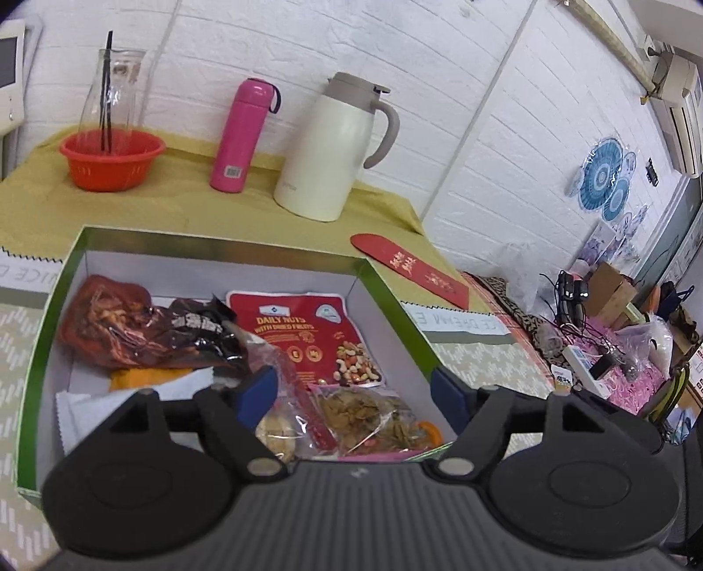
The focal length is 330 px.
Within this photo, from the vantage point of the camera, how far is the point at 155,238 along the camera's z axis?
8.84 inches

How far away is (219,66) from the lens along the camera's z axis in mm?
426

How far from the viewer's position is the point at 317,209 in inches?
21.57

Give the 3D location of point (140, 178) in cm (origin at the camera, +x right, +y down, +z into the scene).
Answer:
(-33.5, -17.2, 38.9)

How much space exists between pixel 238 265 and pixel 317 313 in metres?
0.094

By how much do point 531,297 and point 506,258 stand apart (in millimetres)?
190

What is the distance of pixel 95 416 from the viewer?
0.394 feet

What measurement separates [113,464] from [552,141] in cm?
105.2

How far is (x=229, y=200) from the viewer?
1.609 feet

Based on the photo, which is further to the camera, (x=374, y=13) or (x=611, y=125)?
(x=611, y=125)

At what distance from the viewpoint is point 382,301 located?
0.314 metres

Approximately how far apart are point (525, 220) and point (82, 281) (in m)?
1.066

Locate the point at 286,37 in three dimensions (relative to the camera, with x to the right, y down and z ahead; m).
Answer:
(-0.132, -0.445, 0.434)

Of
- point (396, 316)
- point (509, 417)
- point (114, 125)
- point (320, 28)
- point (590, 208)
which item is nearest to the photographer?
point (509, 417)

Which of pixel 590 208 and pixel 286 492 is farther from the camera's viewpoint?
pixel 590 208

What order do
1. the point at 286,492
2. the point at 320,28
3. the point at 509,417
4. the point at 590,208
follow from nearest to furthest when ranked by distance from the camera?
1. the point at 286,492
2. the point at 509,417
3. the point at 320,28
4. the point at 590,208

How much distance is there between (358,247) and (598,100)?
95.3 centimetres

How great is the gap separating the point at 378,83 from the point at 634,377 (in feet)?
4.232

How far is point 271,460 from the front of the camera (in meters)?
0.063

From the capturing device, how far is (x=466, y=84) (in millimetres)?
596

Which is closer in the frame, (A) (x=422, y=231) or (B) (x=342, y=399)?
(B) (x=342, y=399)

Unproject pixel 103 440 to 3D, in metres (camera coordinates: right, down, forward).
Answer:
(-0.065, 0.037, 0.056)

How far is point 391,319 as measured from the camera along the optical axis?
300 millimetres
